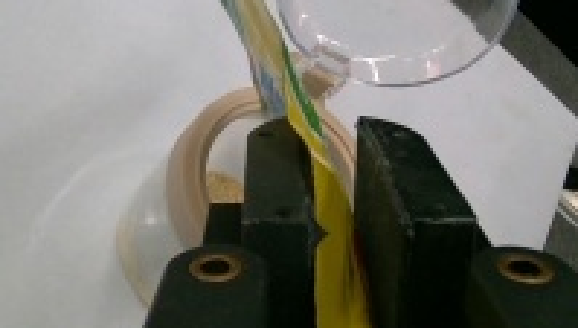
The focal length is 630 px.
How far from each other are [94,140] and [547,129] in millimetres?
325

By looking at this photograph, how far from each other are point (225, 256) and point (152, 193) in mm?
232

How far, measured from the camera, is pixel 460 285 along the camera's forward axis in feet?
0.272

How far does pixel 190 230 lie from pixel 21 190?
4.17 inches

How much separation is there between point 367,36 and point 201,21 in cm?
14.8

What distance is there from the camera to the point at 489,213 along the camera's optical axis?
0.407 meters

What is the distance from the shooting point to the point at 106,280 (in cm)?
28.1

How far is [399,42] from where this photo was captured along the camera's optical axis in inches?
9.10

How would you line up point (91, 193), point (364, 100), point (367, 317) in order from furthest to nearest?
point (364, 100) → point (91, 193) → point (367, 317)

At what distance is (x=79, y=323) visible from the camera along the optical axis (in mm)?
270

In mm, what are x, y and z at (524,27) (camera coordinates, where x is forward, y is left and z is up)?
(1443, -532, 310)

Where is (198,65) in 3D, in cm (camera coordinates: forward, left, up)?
(34.4, 4.9, 5.4)

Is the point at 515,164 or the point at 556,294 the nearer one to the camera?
the point at 556,294

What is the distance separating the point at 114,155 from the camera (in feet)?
0.996

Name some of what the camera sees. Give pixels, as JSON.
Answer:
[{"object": "tan ring", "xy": [196, 175]}]

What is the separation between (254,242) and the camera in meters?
0.082

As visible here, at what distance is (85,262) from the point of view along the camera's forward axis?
279 mm

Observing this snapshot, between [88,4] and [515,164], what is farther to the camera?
[515,164]
